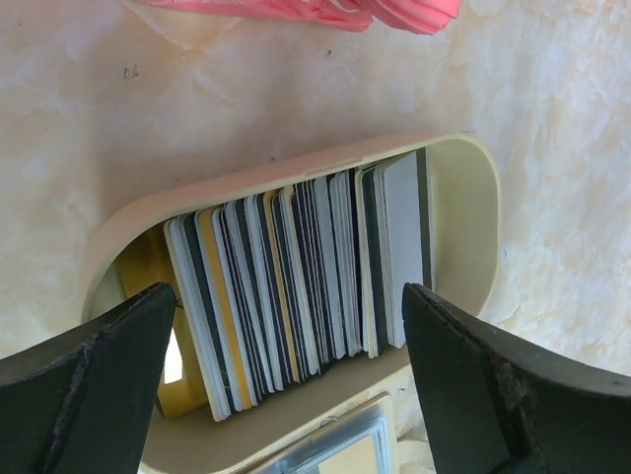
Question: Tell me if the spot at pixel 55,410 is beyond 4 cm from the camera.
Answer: Yes

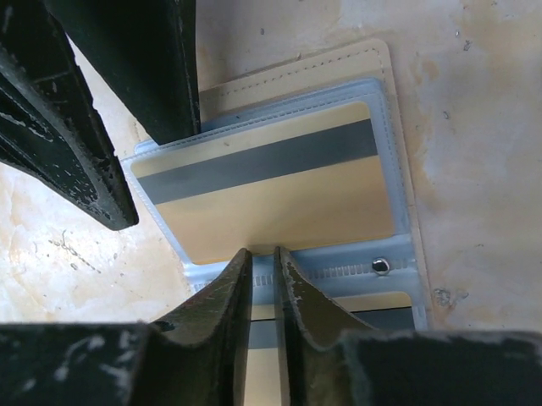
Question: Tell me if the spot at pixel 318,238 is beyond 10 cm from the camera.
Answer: Yes

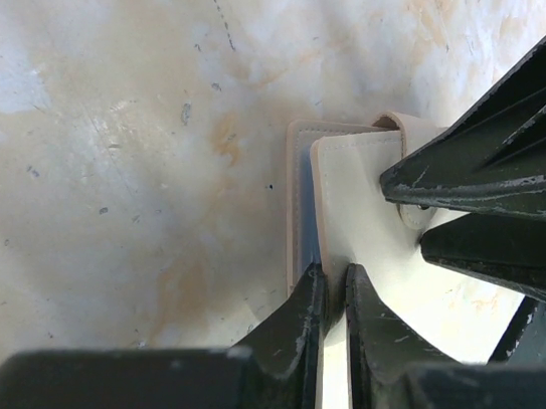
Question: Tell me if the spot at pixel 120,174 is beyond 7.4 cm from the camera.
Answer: Yes

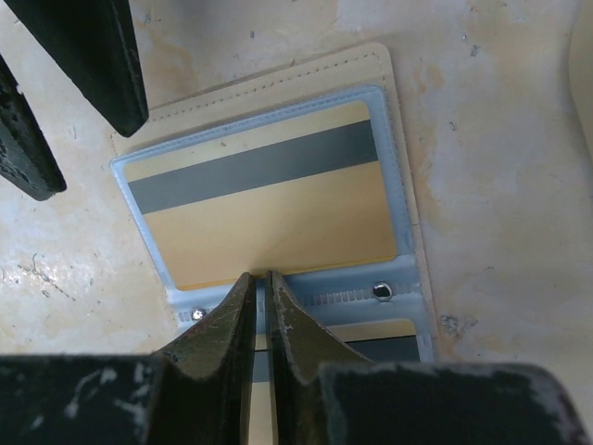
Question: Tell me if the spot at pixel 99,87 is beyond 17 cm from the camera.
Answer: No

